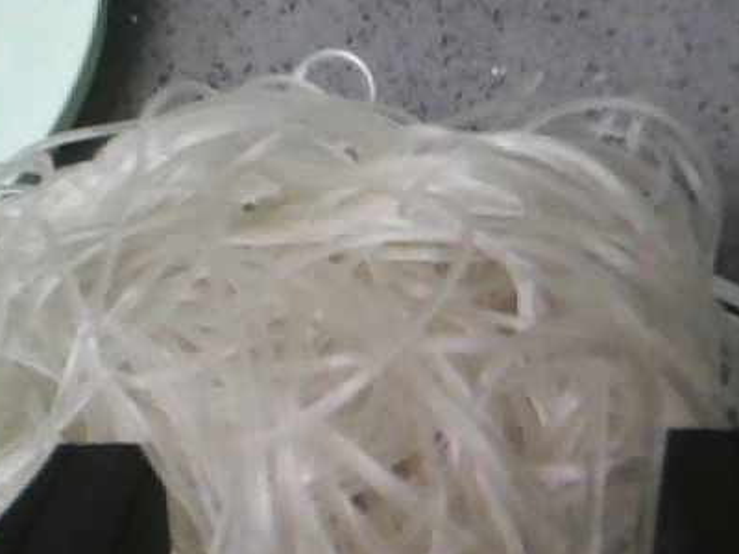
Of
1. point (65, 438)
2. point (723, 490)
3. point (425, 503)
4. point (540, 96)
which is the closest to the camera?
point (723, 490)

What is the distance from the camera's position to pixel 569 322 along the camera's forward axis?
129 mm

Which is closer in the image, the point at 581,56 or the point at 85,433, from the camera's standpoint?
the point at 85,433

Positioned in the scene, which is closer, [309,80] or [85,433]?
[85,433]

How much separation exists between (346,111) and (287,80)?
10.1 cm

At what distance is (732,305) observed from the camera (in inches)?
7.32

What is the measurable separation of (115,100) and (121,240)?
12.0 cm

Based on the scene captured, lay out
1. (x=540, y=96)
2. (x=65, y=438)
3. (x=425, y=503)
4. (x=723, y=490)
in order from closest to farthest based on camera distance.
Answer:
(x=723, y=490), (x=425, y=503), (x=65, y=438), (x=540, y=96)

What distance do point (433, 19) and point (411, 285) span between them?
0.129m

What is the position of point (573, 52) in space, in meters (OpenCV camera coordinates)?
(0.052, -0.057, 0.231)

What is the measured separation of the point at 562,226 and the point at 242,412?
5.4cm

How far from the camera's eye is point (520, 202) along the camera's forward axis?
13.6 cm

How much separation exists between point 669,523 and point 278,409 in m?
0.053

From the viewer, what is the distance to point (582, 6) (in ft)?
0.766

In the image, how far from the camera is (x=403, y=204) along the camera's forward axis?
5.38 inches

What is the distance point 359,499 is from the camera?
11.7 cm

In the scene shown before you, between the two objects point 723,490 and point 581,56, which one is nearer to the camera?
point 723,490

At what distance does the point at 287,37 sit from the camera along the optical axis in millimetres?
244

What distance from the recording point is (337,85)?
239 millimetres

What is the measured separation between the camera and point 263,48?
24.4cm

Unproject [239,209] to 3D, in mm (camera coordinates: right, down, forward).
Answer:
(-20, -11, 142)

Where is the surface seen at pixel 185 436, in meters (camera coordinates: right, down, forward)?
(-0.025, 0.022, 0.125)

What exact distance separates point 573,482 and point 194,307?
59mm
